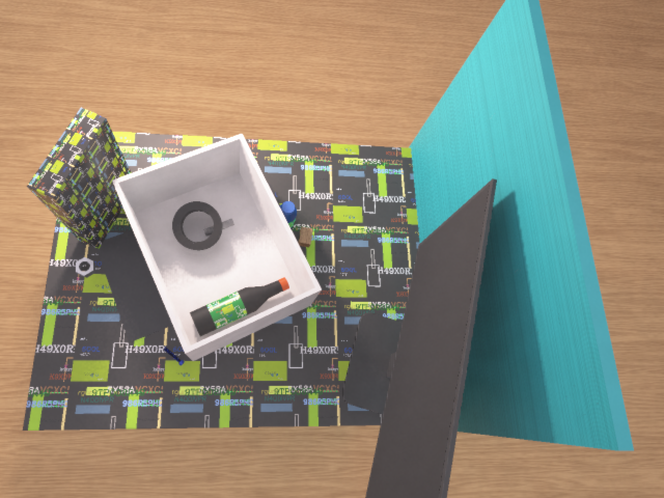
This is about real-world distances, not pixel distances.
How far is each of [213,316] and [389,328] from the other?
1.379 feet

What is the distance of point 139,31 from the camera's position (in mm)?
2151

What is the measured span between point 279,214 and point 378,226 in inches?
12.70

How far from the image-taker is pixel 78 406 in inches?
38.76

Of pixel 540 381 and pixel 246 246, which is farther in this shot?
pixel 246 246

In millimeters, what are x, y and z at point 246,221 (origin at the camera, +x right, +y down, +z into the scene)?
(-215, -69, 1182)

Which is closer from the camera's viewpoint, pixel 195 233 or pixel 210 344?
pixel 210 344

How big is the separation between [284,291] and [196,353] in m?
0.268

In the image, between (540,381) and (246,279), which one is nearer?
(540,381)

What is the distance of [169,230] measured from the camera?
1.137 meters

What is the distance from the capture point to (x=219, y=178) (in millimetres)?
1196

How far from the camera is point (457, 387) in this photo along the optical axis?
28.11 inches

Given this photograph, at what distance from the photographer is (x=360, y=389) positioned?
1.099 metres

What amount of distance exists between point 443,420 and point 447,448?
1.87 inches

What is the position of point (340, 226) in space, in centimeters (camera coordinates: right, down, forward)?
(2.2, -5.7, 122.8)

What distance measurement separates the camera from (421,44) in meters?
2.423

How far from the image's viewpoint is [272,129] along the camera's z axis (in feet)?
6.949
